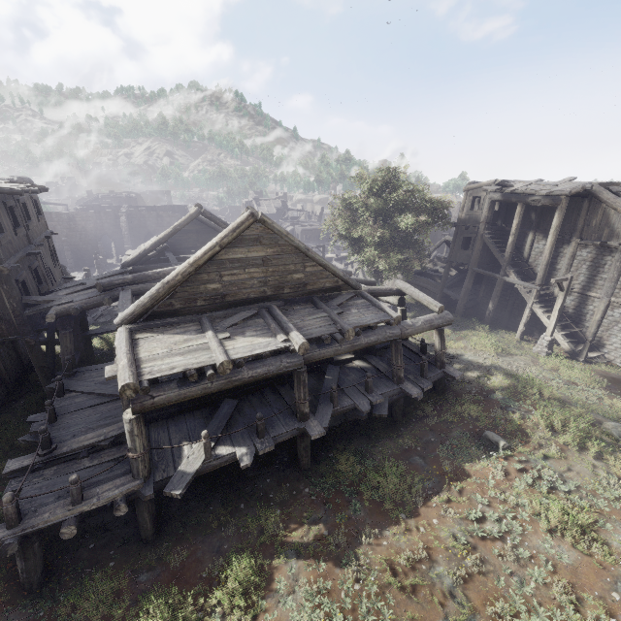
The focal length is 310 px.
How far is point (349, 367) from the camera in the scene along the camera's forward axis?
513 inches

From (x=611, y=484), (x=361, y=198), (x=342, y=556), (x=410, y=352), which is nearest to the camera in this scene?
(x=342, y=556)

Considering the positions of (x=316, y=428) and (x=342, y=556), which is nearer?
(x=342, y=556)

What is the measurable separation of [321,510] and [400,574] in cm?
245

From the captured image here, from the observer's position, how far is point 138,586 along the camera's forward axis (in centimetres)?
719

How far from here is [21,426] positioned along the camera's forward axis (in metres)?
12.4

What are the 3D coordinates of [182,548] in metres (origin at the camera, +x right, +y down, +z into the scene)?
(-3.30, 6.16, 8.03)

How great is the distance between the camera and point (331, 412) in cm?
1010

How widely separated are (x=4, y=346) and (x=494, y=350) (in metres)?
25.1

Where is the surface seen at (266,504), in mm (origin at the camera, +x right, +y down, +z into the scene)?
(-1310, 5742, 9211)

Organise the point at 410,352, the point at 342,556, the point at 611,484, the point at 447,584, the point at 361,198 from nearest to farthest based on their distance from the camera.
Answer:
1. the point at 447,584
2. the point at 342,556
3. the point at 611,484
4. the point at 410,352
5. the point at 361,198

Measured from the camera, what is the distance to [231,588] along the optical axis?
709cm

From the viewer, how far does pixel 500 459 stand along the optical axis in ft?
31.9

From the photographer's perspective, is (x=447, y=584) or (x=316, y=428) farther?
(x=316, y=428)

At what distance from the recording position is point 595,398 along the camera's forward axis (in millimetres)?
13031

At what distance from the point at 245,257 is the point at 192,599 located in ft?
28.9

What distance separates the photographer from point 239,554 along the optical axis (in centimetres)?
788

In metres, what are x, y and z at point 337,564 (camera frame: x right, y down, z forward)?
(0.63, 6.01, 7.36)

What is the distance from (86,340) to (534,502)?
19736 millimetres

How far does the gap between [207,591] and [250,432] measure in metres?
3.60

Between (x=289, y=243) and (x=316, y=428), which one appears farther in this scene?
(x=289, y=243)

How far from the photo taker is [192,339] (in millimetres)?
8852

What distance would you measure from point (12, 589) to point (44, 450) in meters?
2.93
